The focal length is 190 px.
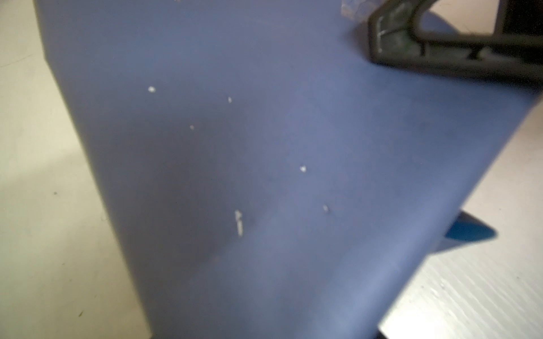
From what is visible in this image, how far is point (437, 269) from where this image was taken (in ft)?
0.364

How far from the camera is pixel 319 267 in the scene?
94 mm

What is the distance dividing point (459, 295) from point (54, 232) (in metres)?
0.245

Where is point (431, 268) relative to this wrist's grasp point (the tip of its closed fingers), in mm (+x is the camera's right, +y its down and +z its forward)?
(96, 4, 17)

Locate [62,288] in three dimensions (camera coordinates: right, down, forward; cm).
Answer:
(-11.7, 6.2, 10.5)

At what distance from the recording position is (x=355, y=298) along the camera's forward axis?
0.095 meters

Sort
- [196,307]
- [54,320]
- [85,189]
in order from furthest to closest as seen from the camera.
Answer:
[85,189]
[54,320]
[196,307]

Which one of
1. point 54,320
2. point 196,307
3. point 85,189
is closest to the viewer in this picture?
point 196,307

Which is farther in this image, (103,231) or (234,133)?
(103,231)

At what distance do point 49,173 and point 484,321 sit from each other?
11.16 inches

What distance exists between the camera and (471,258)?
0.373 feet

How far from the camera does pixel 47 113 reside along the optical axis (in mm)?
139

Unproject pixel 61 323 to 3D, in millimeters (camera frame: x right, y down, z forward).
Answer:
(-110, 76, 99)

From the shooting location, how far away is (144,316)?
0.322 ft

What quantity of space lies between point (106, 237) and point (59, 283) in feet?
0.096

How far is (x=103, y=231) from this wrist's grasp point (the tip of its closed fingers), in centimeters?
10.8

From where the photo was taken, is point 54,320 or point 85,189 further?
point 85,189

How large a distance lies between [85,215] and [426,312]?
211 millimetres

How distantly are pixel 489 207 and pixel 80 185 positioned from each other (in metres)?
0.268

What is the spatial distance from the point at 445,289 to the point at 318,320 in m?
0.082

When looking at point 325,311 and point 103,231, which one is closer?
point 325,311

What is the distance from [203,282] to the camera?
3.61 inches

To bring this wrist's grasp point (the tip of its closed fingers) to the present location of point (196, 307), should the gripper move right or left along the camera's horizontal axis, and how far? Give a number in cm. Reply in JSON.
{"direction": "left", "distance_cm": 2.5}

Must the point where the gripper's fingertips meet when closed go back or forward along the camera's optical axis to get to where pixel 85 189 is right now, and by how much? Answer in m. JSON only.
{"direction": "forward", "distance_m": 0.034}

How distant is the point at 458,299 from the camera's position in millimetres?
105

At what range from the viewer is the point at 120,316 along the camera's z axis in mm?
100

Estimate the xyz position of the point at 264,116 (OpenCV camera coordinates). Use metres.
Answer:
(-0.003, -0.023, 0.087)
